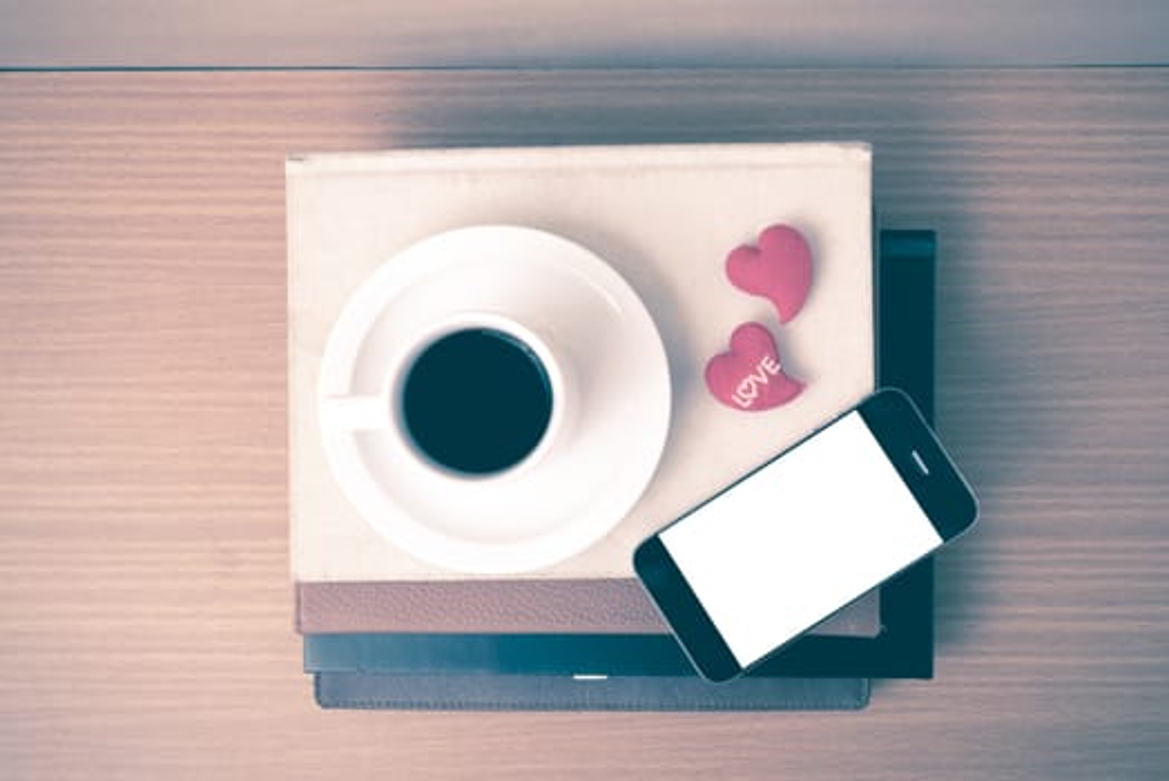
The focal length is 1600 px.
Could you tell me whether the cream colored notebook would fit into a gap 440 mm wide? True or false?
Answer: true
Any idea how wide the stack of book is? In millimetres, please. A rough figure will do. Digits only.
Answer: 267
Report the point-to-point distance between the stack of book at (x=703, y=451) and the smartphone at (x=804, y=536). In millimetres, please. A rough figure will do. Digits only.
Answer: 54
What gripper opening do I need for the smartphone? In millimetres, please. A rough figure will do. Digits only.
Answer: 59
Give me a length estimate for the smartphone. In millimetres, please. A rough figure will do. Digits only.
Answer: 118
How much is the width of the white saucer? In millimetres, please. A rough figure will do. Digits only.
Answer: 124
